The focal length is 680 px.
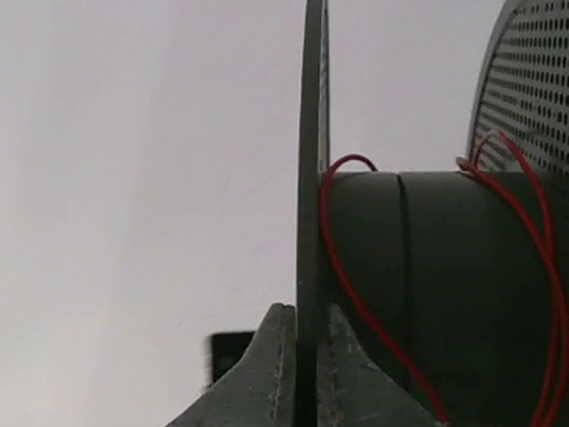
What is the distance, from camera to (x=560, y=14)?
17.1cm

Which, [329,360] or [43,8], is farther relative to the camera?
[43,8]

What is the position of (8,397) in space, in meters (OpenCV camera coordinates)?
(-0.334, 0.224, 0.821)

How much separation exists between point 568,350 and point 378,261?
2.05 inches

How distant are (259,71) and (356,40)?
0.396 feet

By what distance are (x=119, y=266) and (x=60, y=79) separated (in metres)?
0.233

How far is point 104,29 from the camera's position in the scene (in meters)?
0.815

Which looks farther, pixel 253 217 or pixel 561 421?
pixel 253 217

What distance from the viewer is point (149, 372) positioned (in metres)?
0.812

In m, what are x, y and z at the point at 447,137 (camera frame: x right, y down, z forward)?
(0.194, -0.089, 0.797)

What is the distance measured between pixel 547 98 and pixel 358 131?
0.629m

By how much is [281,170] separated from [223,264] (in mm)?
132

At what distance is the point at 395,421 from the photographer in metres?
0.081

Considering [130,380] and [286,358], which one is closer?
[286,358]

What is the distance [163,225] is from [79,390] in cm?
22.5

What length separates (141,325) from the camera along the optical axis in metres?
0.813

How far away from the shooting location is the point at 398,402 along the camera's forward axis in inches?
3.47

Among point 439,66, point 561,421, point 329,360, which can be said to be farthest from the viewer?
point 439,66

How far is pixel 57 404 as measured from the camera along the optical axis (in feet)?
2.683

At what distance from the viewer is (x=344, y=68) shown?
2.635 ft

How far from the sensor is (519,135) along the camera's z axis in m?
0.195

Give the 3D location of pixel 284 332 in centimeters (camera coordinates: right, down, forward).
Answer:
(0.0, 2.1, 12.0)

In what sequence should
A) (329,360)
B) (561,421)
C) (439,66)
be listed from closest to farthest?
(329,360) → (561,421) → (439,66)
